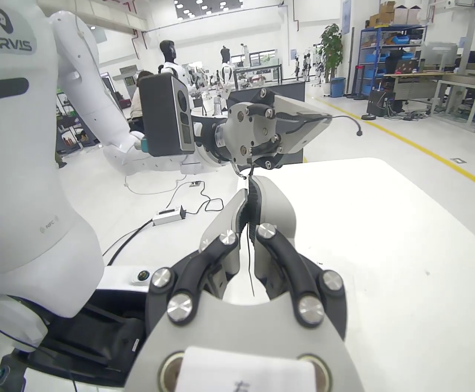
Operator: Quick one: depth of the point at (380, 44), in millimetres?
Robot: 3638 mm.
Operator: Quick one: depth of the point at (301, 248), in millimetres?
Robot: 419 mm.
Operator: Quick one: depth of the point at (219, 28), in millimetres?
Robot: 5292 mm.
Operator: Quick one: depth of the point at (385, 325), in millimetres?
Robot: 273 mm.
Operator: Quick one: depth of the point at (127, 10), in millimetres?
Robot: 4788 mm.
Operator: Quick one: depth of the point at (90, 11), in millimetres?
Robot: 3727 mm.
